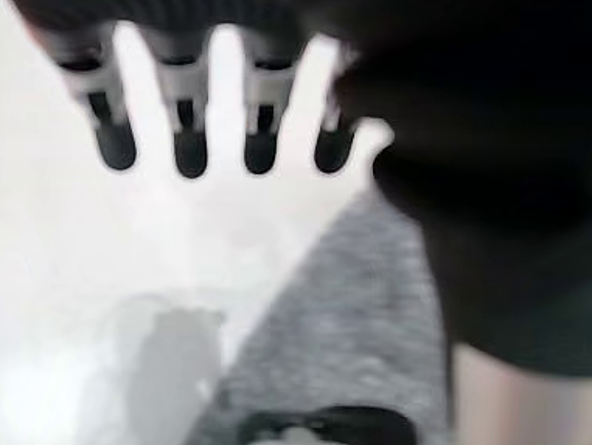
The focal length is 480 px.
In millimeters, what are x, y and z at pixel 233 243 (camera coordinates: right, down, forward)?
(-82, 28, 635)

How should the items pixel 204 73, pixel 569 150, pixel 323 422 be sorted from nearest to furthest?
1. pixel 569 150
2. pixel 204 73
3. pixel 323 422

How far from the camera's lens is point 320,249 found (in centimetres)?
63.6

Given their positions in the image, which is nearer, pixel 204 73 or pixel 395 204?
pixel 395 204

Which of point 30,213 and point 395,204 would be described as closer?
point 395,204

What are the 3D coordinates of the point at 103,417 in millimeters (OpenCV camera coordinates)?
(-237, 240, 555)

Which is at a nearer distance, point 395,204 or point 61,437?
point 395,204

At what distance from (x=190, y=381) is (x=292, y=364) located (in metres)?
0.129

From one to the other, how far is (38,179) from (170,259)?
0.226 meters

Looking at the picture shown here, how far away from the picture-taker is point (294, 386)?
1.890 feet

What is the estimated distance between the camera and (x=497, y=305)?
0.193ft

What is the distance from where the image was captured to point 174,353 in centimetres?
58.3

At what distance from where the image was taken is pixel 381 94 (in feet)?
0.180

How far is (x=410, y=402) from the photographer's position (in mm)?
576

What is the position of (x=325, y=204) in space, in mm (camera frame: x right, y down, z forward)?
(37, -22, 659)

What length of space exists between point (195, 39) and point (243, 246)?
21.70 inches

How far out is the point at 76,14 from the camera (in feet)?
0.252

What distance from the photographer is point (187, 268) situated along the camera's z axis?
2.037ft

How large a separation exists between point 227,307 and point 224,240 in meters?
0.090

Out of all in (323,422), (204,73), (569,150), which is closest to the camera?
(569,150)

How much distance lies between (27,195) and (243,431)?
435 millimetres

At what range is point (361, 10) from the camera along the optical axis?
0.168 feet

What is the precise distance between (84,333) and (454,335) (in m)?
0.607
